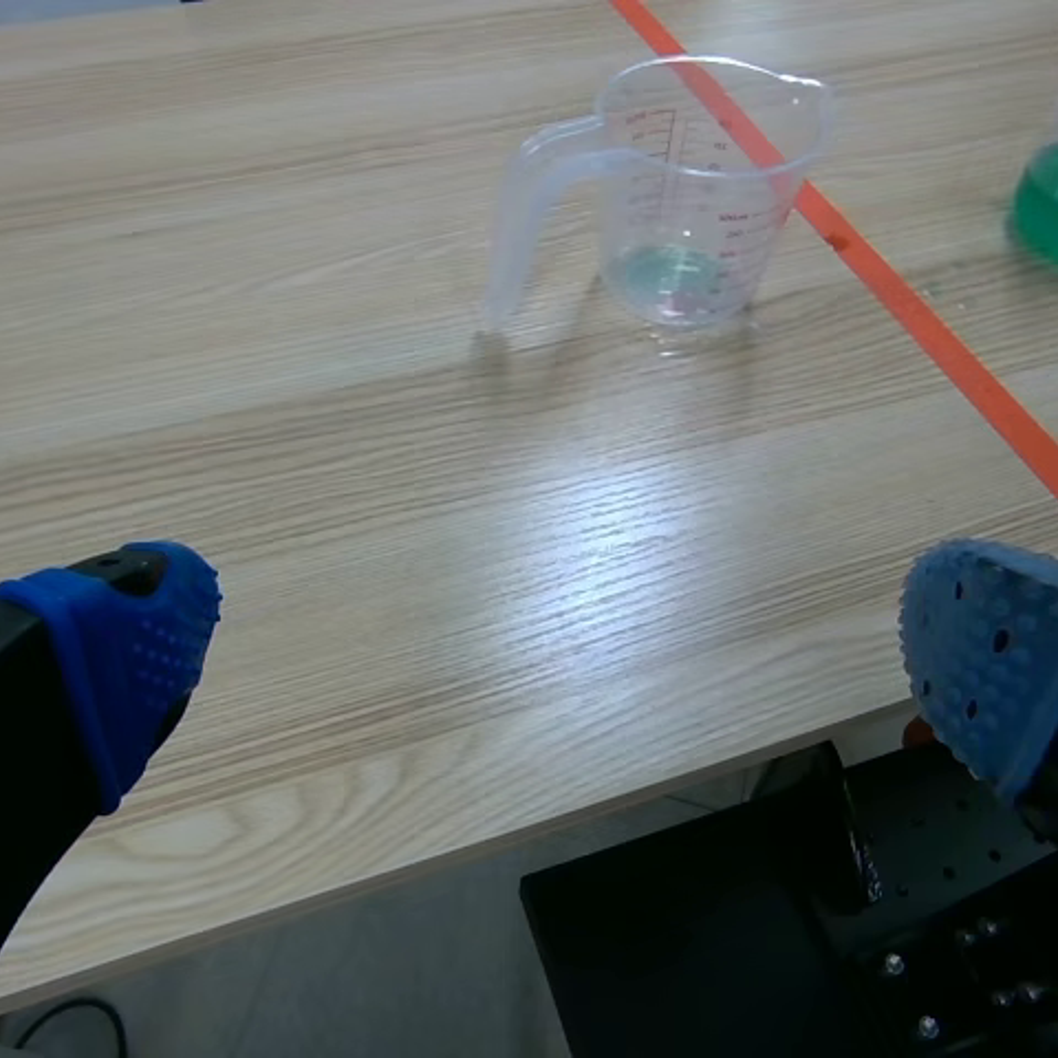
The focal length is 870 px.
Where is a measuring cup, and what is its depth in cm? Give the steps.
Pixel: (693, 210)
Edges: (656, 60), (656, 322)
Span in pixels = 322 - 60 = 262 px
Actual span ≈ 11.0 cm
Distance from the camera = focal length · actual span / span in pixels = 870 · 11.0 / 262 = 36.5 cm
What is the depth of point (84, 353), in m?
0.381
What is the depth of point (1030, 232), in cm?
43.2
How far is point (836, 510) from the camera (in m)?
0.338
